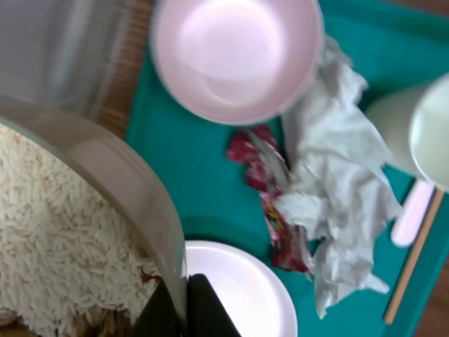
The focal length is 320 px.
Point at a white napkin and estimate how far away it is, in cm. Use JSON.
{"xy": [337, 200], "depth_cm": 21.0}
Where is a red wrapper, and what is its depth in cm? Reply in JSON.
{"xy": [291, 258], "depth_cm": 25.7}
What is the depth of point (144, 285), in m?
0.105
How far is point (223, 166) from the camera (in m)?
0.286
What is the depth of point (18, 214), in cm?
10.4
